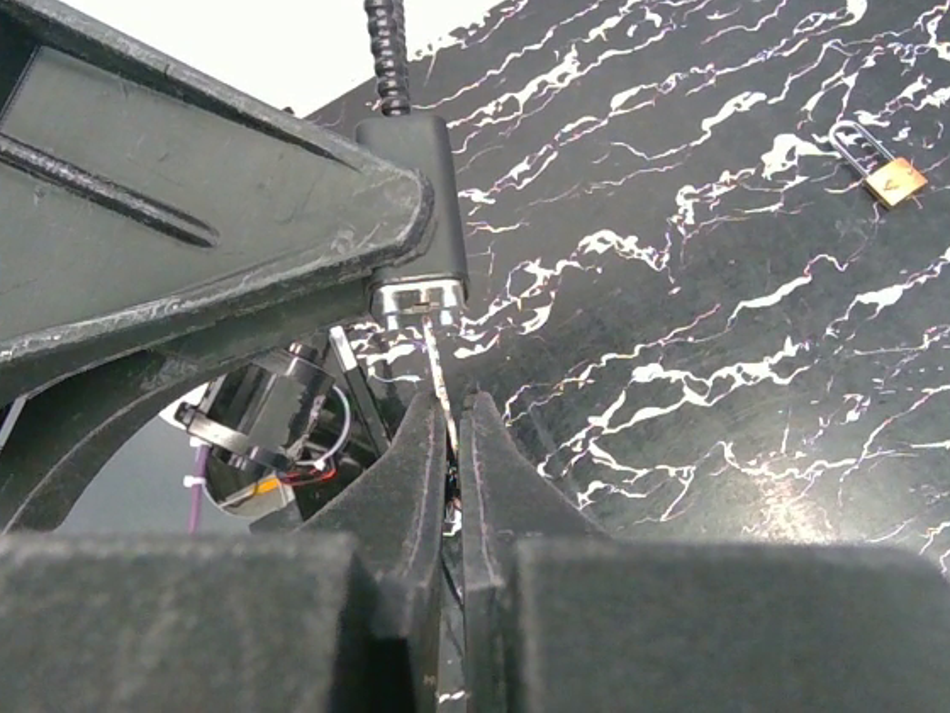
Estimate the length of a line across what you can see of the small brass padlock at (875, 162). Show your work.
Real size ~ 7.5 cm
Edges: (836, 123), (909, 196)
Size in pixels = sqrt((909 - 836)**2 + (196 - 123)**2) = 103 px
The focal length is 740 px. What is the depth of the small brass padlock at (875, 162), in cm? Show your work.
Distance from the camera = focal length * real size / size in pixels = 740 * 7.5 / 103 = 53.9 cm
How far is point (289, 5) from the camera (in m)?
0.614
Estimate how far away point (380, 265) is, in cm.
12.1
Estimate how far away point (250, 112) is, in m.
0.119
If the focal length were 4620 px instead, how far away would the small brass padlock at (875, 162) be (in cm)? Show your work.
Distance from the camera = focal length * real size / size in pixels = 4620 * 7.5 / 103 = 336.4 cm
